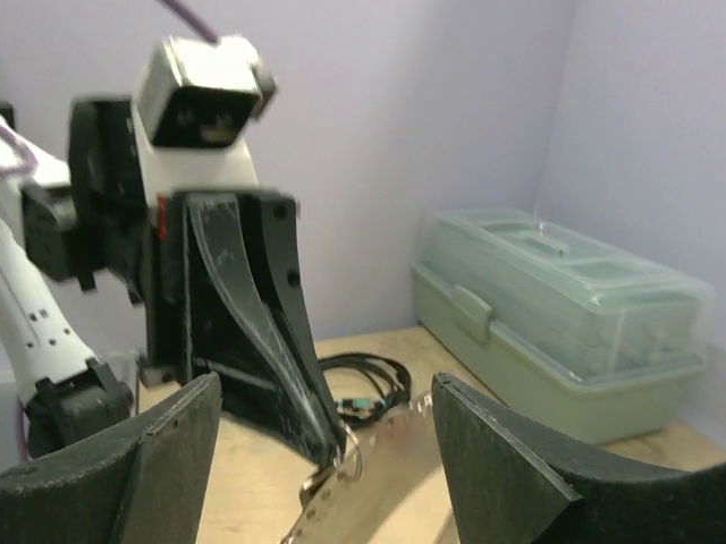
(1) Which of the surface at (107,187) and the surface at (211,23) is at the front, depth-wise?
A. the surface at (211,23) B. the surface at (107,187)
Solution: B. the surface at (107,187)
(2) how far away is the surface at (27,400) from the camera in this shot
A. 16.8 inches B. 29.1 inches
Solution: A. 16.8 inches
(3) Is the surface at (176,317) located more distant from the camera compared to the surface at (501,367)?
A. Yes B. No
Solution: B. No
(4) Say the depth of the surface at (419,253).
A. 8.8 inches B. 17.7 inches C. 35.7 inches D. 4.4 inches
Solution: C. 35.7 inches
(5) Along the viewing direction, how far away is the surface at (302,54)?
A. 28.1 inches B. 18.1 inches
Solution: A. 28.1 inches
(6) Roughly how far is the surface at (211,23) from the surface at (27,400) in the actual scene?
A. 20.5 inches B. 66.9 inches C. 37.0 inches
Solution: A. 20.5 inches
